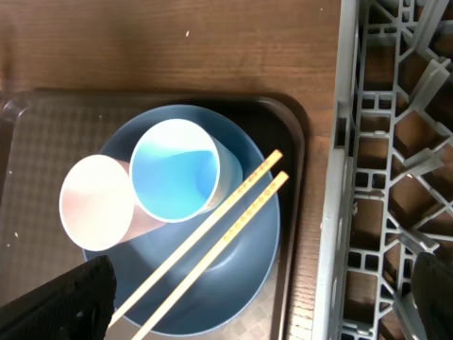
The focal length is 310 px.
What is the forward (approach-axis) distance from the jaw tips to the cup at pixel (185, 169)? 18.9 centimetres
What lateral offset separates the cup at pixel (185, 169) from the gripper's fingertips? Left: 6.8 centimetres
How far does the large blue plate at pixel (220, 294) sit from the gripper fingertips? 20.8 centimetres
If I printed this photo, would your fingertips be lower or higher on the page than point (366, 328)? Higher
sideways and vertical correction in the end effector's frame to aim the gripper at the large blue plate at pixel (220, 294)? Left: 3.4 centimetres and down: 15.2 centimetres
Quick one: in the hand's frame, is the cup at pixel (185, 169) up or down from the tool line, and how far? Down: 4.9 centimetres
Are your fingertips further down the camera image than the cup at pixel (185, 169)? Yes
